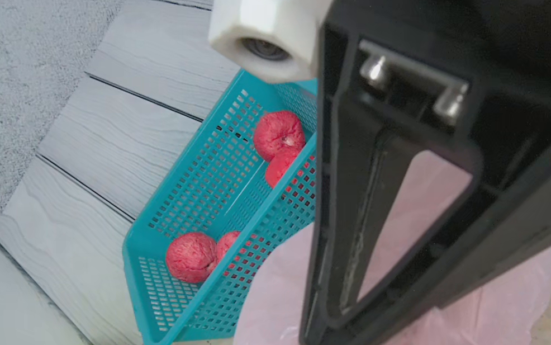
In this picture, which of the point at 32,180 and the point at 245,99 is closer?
the point at 245,99

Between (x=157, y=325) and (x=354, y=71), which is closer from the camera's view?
(x=354, y=71)

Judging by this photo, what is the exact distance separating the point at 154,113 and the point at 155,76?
58mm

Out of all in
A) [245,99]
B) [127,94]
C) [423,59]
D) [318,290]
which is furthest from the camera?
[127,94]

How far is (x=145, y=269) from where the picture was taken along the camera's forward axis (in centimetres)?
51.8

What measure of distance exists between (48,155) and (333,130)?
67.4 centimetres

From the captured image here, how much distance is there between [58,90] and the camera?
66.9cm

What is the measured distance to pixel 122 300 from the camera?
58.4 cm

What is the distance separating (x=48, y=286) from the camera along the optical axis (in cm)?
60.5

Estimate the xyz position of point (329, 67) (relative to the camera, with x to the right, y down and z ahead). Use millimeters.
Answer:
(13, -21, 88)

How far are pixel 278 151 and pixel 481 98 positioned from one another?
17.12 inches

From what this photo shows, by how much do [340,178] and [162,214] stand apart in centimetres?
50.0

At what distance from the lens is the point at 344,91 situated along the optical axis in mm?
84

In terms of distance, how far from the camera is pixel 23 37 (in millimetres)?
625

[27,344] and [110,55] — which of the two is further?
[110,55]

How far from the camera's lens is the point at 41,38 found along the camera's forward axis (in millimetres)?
640

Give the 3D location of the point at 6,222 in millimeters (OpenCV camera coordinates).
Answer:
(-409, 80, 648)

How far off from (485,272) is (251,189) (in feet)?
1.693

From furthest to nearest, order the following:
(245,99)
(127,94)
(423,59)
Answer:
(127,94) → (245,99) → (423,59)

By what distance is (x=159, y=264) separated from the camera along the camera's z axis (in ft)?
1.787

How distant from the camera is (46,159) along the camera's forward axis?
65.4cm

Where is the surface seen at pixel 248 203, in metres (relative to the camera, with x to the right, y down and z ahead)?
(-0.036, 0.046, 0.568)

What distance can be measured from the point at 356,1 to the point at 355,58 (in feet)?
0.033
